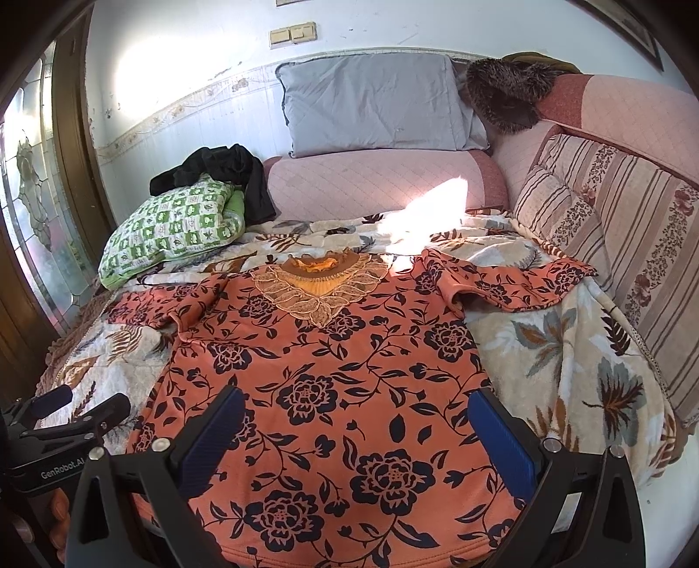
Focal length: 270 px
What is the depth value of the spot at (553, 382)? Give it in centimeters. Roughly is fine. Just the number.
27
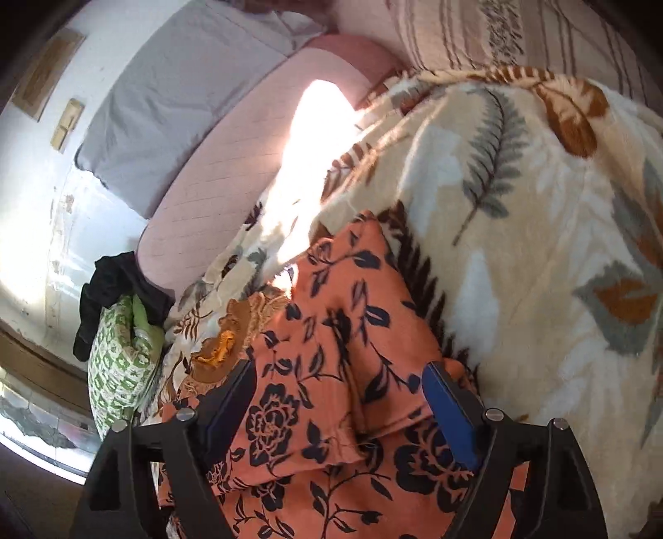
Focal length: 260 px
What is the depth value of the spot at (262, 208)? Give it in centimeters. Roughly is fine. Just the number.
43
